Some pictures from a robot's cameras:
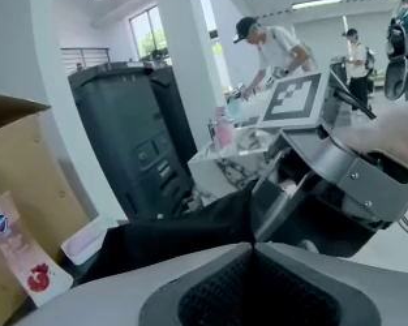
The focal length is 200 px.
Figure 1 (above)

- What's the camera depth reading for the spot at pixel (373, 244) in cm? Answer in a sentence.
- The camera is separated from the spot at pixel (373, 244) by 83.9 cm.
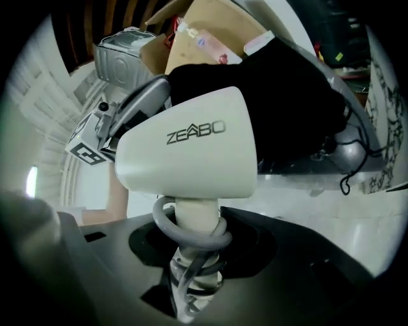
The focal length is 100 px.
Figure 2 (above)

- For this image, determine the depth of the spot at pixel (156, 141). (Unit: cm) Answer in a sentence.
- The camera depth at the spot at pixel (156, 141) is 7.6 cm.
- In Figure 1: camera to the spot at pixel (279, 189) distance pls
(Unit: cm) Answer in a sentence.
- Relative to the camera, the spot at pixel (279, 189) sits at a depth of 14.8 cm.
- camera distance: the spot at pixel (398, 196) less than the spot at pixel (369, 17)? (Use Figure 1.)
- yes
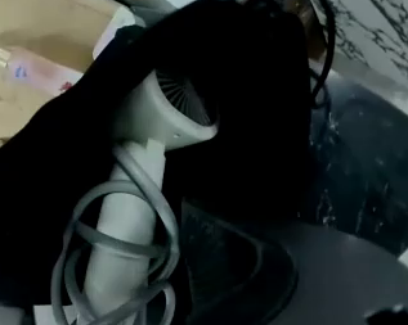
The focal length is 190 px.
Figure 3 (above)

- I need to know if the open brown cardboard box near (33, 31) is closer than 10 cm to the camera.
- no
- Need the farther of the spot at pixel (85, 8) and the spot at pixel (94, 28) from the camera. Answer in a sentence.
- Seen from the camera, of the spot at pixel (85, 8) and the spot at pixel (94, 28) the further one is the spot at pixel (94, 28).
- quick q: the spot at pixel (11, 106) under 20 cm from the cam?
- no
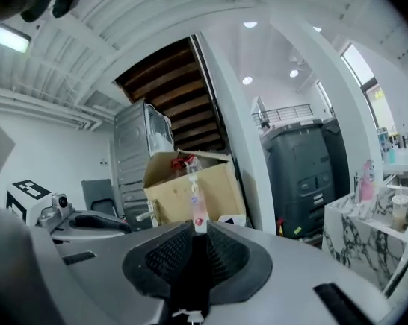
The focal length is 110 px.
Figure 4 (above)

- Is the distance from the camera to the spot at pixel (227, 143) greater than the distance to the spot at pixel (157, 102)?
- yes
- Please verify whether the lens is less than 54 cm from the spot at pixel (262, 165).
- no
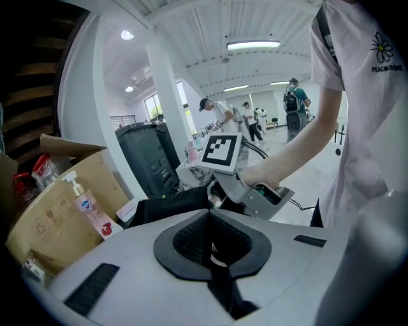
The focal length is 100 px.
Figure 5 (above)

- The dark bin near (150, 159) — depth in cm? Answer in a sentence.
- Looking through the camera, the dark bin near (150, 159) is about 92.4 cm away.
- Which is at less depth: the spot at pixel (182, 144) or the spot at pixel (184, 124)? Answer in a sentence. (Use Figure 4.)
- Out of the spot at pixel (182, 144) and the spot at pixel (184, 124), closest to the camera is the spot at pixel (184, 124).
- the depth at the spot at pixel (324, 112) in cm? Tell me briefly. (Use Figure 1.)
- The depth of the spot at pixel (324, 112) is 13.6 cm.
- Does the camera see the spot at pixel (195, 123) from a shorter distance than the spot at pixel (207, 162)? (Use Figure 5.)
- no
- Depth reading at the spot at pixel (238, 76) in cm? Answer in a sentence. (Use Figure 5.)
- The camera depth at the spot at pixel (238, 76) is 314.4 cm.
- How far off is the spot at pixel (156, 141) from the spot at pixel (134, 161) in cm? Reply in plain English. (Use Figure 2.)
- Straight-line distance, the spot at pixel (134, 161) to the spot at pixel (156, 141): 3.6 cm.
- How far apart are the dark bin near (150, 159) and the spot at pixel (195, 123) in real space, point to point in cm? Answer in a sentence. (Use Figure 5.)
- The real-world distance between the dark bin near (150, 159) and the spot at pixel (195, 123) is approximately 473.0 cm.
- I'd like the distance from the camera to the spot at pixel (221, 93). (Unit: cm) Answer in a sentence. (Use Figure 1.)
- The z-distance from the camera to the spot at pixel (221, 93) is 130.1 cm.
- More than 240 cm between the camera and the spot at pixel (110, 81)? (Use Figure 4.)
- no
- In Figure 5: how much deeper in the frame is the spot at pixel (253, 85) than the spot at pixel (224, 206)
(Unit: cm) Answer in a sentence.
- Relative to the camera, the spot at pixel (253, 85) is deeper than the spot at pixel (224, 206) by 363.9 cm.
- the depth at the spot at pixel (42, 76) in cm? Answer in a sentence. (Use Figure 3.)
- The distance between the camera and the spot at pixel (42, 76) comes out to 24.4 cm.
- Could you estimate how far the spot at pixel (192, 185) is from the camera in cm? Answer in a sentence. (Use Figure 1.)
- From where the picture was taken, the spot at pixel (192, 185) is about 140.3 cm away.
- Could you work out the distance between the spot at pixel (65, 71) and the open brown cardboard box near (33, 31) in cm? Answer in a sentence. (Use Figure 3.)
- Going straight from the spot at pixel (65, 71) to the open brown cardboard box near (33, 31) covers 11.1 cm.
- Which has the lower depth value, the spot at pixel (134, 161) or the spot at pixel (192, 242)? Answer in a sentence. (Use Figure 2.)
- Weighing the spot at pixel (134, 161) against the spot at pixel (192, 242) for camera distance, the nearer is the spot at pixel (192, 242).
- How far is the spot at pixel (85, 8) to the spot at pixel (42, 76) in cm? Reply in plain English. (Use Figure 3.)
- Straight-line distance, the spot at pixel (85, 8) to the spot at pixel (42, 76): 17.5 cm.
